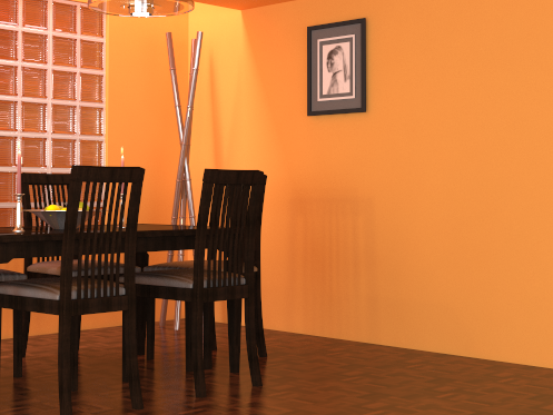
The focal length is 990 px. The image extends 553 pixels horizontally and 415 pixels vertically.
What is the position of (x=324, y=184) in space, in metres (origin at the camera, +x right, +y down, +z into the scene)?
(0.24, -0.12, 4.98)

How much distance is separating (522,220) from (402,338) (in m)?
0.82

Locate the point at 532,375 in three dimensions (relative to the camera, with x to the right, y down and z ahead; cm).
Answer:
(100, 66, 402)

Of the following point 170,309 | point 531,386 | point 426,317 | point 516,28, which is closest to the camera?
point 531,386

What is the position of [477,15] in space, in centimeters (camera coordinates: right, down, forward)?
(88, -85, 439)

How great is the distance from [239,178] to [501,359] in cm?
153

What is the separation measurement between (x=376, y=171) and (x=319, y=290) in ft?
2.26

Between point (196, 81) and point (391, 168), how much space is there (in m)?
1.16

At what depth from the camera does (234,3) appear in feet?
16.9

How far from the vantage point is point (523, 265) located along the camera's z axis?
14.0 ft

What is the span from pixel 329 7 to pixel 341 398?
2.20m

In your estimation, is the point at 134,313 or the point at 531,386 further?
the point at 531,386

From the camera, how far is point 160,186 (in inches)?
216

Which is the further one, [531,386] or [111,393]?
[531,386]

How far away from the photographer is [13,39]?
4.78 m

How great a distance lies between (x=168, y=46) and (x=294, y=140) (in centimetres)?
85

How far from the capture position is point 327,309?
4.97 m

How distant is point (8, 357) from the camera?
422cm

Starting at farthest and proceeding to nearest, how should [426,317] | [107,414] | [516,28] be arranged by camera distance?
[426,317], [516,28], [107,414]

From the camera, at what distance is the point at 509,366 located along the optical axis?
422cm

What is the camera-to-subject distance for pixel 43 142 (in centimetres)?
493

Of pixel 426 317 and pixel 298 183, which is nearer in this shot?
pixel 426 317

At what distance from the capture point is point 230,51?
5406 mm
